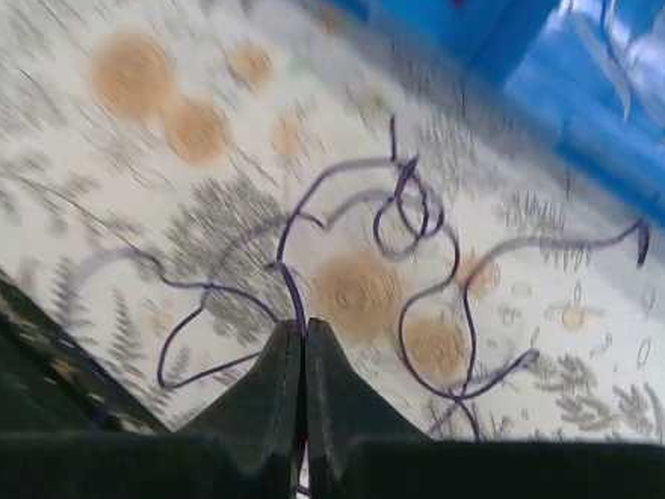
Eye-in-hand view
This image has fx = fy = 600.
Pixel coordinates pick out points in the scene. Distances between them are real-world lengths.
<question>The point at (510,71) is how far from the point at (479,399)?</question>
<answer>14.6 cm</answer>
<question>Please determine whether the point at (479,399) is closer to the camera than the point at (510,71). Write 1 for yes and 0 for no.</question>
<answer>0</answer>
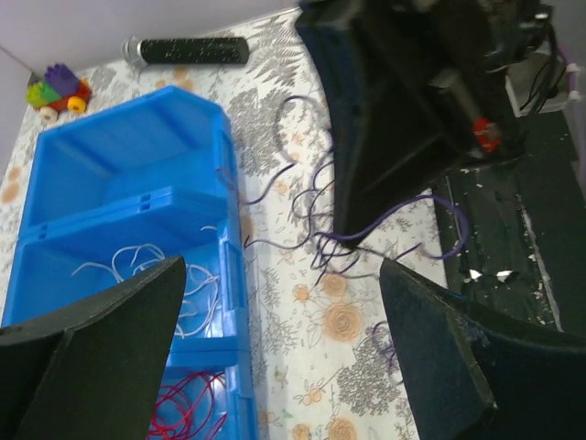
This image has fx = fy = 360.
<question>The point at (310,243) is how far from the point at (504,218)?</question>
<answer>20.8 cm</answer>
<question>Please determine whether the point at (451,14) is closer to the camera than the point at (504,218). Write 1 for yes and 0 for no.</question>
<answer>1</answer>
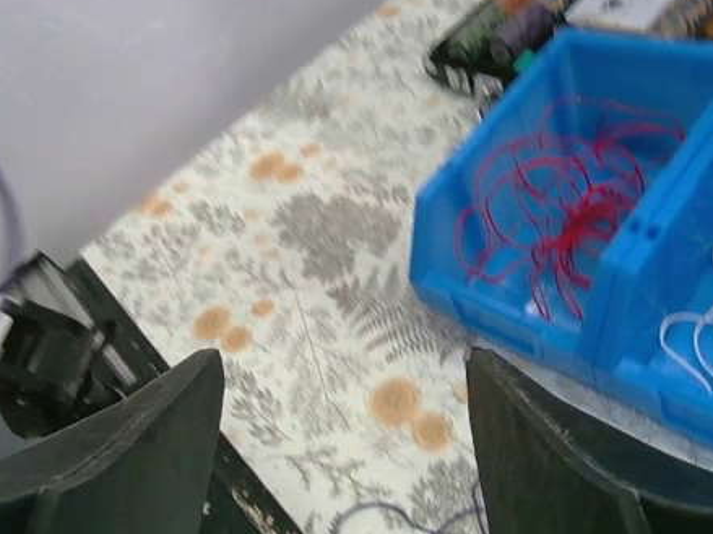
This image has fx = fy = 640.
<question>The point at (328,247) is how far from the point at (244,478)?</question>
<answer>23.2 cm</answer>
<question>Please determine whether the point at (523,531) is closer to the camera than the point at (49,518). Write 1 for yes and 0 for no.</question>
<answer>0</answer>
